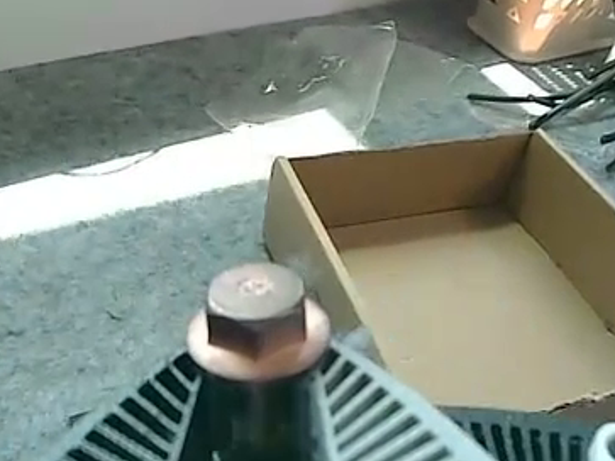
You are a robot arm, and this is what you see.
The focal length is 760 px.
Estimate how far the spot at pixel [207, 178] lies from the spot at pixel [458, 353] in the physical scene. around 6.5 inches
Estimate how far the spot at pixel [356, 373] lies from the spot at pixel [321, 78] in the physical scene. around 16.1 inches
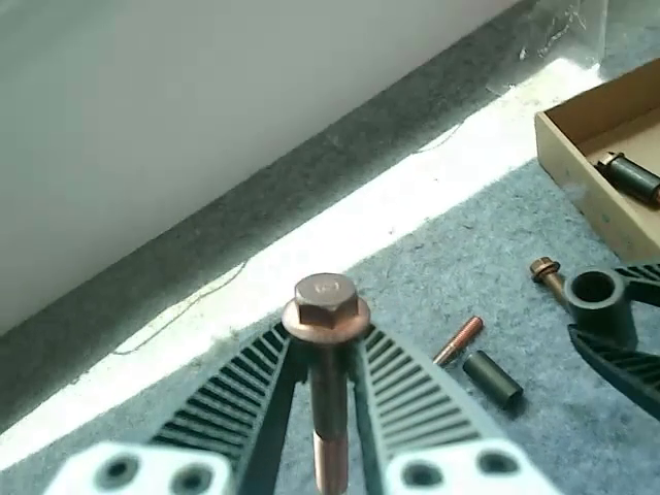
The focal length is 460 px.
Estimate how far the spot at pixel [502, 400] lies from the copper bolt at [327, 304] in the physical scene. around 8.6 inches
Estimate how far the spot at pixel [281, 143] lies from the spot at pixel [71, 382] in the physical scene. around 12.4 inches
